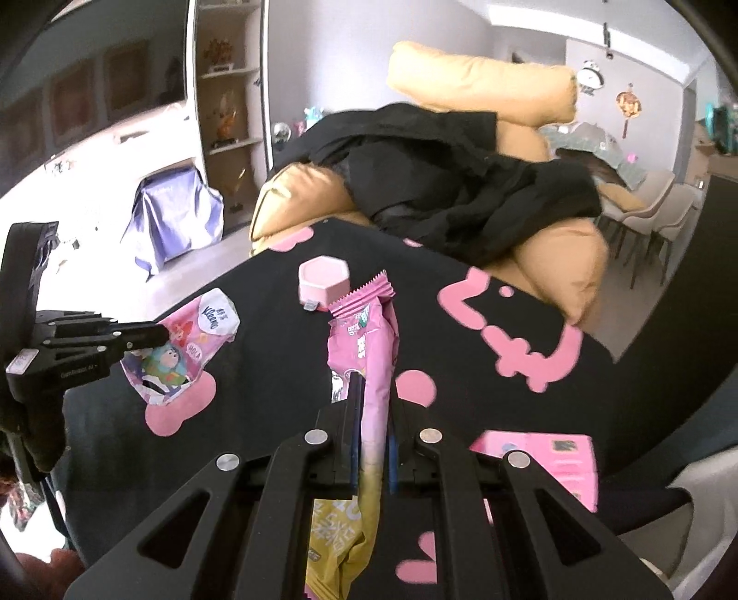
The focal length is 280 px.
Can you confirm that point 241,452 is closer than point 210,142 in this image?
Yes

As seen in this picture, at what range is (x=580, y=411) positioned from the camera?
24.4 centimetres

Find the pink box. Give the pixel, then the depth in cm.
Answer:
[554, 457], 16.7 cm

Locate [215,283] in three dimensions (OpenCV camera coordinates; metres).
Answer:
(-0.215, -0.039, 0.356)

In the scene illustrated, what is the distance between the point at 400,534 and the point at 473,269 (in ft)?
1.163

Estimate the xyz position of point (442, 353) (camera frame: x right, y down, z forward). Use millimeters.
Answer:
(79, 46, 301)

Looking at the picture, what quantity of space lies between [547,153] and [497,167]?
34.5 centimetres

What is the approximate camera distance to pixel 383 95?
6.812ft

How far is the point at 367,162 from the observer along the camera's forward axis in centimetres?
49.1

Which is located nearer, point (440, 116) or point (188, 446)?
point (188, 446)

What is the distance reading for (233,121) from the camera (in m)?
1.336

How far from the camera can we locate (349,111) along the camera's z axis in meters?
0.578

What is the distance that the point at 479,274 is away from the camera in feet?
1.300

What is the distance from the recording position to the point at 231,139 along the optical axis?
1394 millimetres

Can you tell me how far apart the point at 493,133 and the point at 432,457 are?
0.824 m

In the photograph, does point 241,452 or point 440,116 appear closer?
point 241,452

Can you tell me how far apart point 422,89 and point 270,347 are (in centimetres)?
92.1

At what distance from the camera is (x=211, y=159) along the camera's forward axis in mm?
1320
